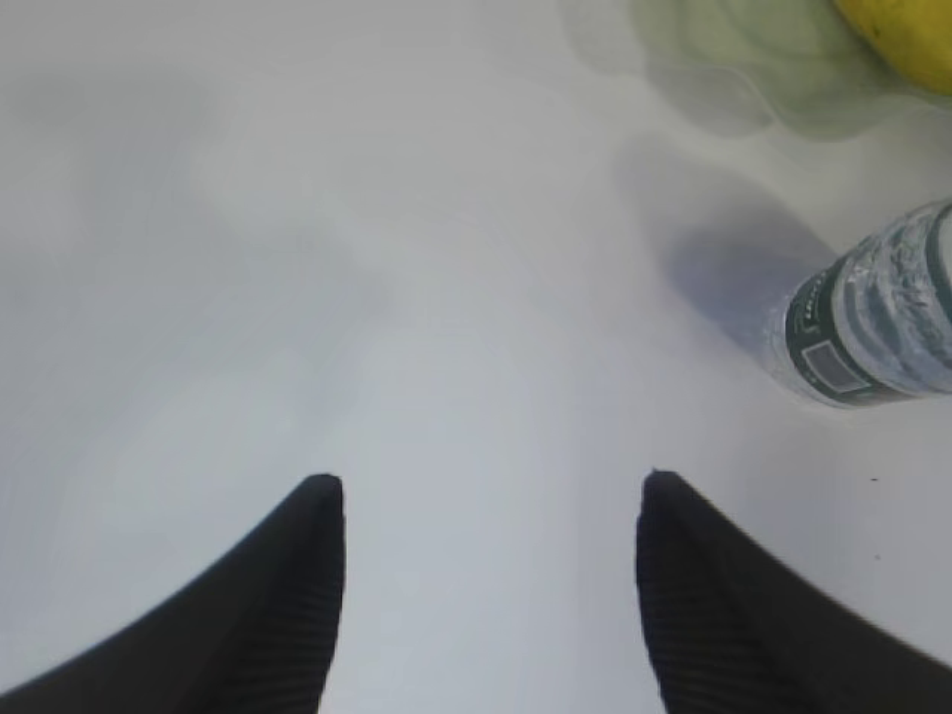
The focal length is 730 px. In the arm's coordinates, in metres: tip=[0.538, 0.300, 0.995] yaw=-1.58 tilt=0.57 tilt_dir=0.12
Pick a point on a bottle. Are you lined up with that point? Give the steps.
Bottle: pixel (864, 330)
Spot straight below the gripper: (520, 498)
Offset right in the image ≈ 0.113 m
Offset up in the image ≈ 0.057 m
Image right, in the arm's axes = (cos(yaw), sin(yaw)) = (cos(-1.58), sin(-1.58)) = (-0.009, -1.000)
Image up, in the arm's axes = (-sin(yaw), cos(yaw)) = (1.000, -0.009)
Move = offset right * image right + offset up * image up = 0.113 * (-0.009, -1.000) + 0.057 * (1.000, -0.009) = (0.056, -0.114) m
New position = tip + move = (0.538, 0.300) + (0.056, -0.114) = (0.594, 0.186) m
Length of the move = sqrt(0.056^2 + (-0.114)^2) = 0.127 m
Lined up (within 0.02 m)? 0.127 >= 0.02, so no
